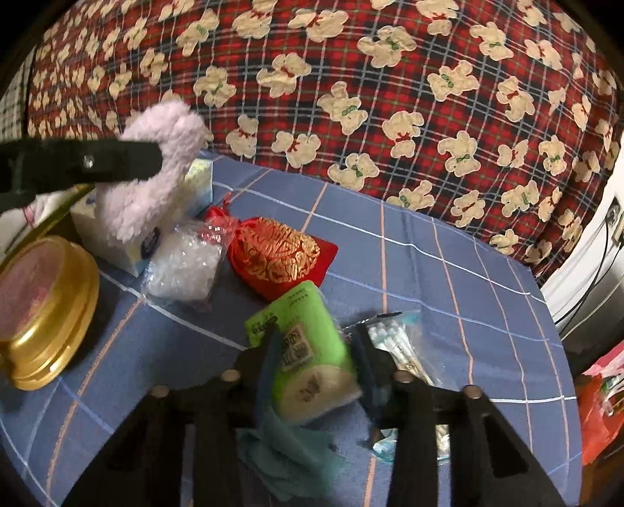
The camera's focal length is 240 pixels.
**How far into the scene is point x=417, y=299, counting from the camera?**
around 8.4 inches

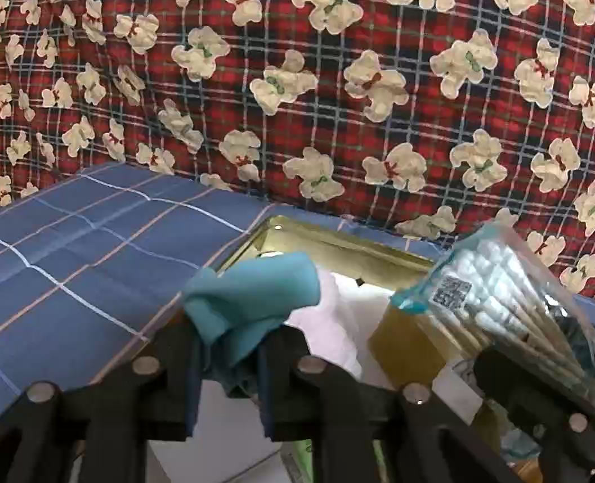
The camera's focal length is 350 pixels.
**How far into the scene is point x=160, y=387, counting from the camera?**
around 2.9 inches

